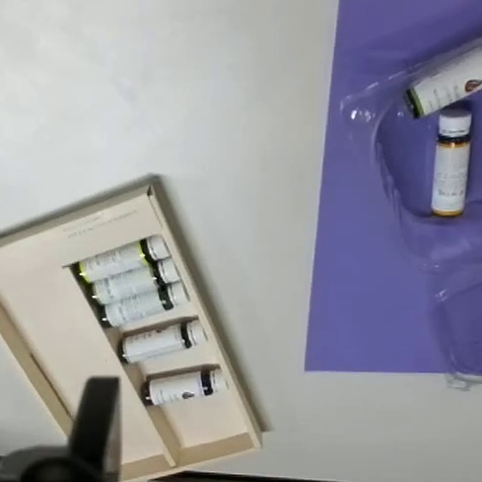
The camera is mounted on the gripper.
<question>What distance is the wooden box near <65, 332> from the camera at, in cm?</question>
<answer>66.3 cm</answer>
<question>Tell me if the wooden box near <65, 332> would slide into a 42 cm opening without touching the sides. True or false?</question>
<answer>true</answer>
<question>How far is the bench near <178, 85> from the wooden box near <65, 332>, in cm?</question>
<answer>24.7 cm</answer>
